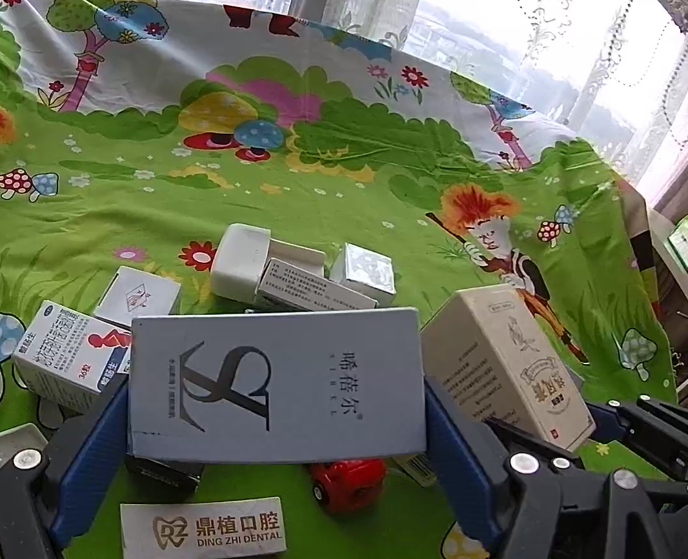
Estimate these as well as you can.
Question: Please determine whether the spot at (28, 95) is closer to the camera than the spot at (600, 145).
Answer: yes

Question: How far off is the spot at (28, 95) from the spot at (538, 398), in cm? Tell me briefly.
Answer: 49.3 cm or so.

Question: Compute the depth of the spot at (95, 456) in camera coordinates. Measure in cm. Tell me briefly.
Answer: Its depth is about 7.1 cm.

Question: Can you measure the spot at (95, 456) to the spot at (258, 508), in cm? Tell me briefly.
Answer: roughly 12.2 cm

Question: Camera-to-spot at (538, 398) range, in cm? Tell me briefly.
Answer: It's about 16.0 cm away.

